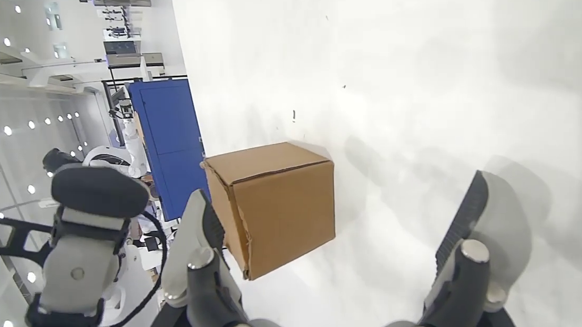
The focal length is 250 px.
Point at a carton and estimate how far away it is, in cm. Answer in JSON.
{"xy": [277, 210], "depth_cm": 18.5}
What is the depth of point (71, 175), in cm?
15.6
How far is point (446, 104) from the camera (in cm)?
12.4
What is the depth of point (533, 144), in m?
0.101
